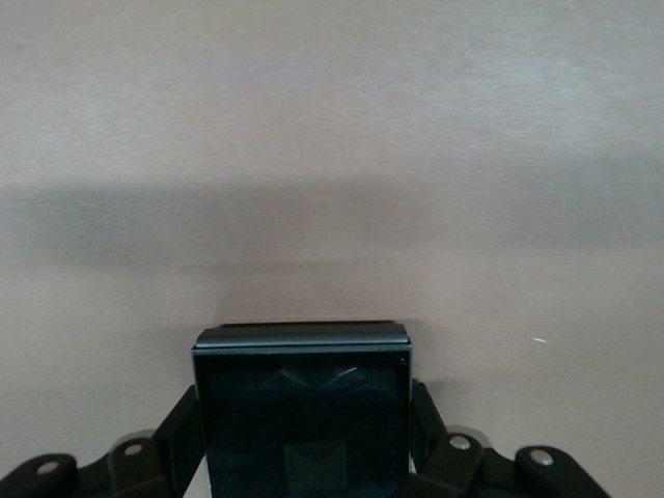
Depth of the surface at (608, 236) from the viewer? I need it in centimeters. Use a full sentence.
The surface at (608, 236) has a depth from the camera of 13.6 cm.
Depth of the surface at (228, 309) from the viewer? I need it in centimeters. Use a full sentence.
The surface at (228, 309) has a depth from the camera of 14.4 cm.
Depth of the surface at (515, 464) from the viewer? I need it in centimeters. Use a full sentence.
The surface at (515, 464) has a depth from the camera of 10.4 cm.
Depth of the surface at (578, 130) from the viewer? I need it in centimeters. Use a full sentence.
The surface at (578, 130) has a depth from the camera of 12.9 cm.
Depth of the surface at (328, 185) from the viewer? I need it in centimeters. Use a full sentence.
The surface at (328, 185) has a depth from the camera of 13.4 cm.
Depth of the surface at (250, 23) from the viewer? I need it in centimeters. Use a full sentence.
The surface at (250, 23) has a depth from the camera of 12.4 cm.
